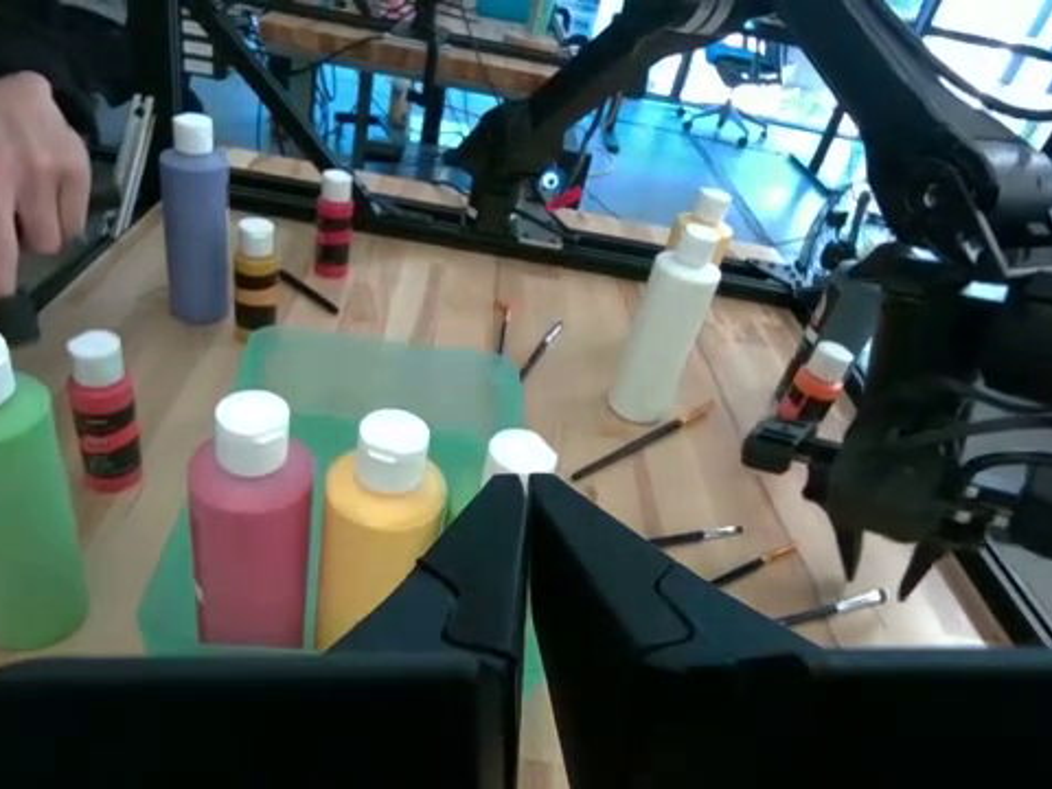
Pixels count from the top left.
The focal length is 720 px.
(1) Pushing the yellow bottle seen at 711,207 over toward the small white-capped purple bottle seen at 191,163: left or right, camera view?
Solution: left
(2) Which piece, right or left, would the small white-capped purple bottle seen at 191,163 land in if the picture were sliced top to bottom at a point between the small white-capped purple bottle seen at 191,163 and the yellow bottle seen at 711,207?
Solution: left
